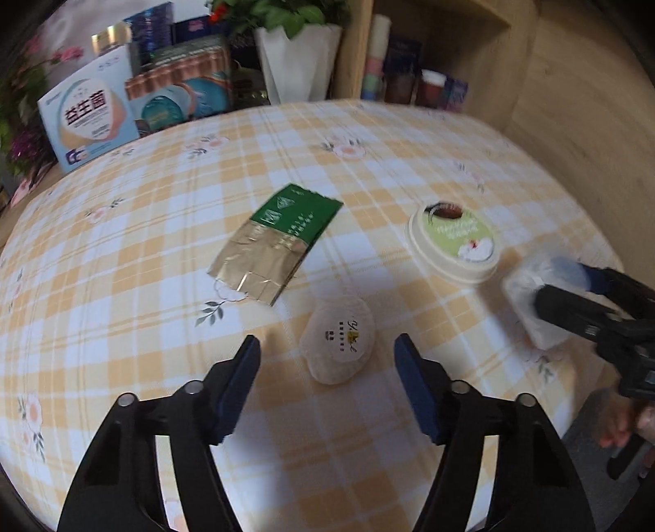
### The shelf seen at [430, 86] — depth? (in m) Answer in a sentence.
From the lens, the shelf seen at [430, 86] is about 0.456 m away.

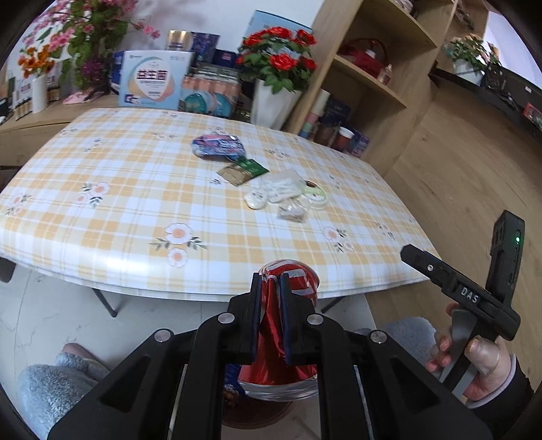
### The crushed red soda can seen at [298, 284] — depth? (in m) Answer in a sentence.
From the lens, the crushed red soda can seen at [298, 284] is about 0.131 m away.

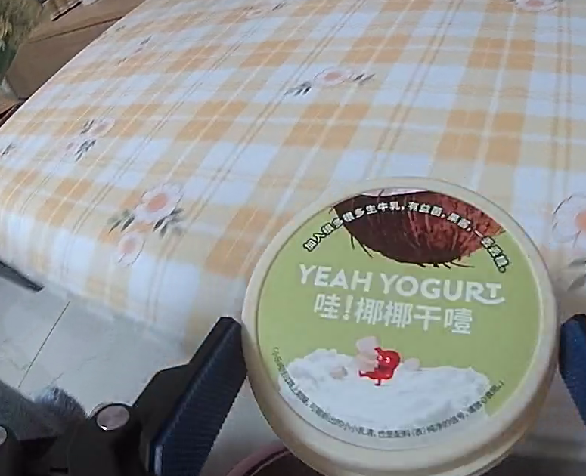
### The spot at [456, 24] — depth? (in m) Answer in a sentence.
From the lens, the spot at [456, 24] is about 0.353 m away.

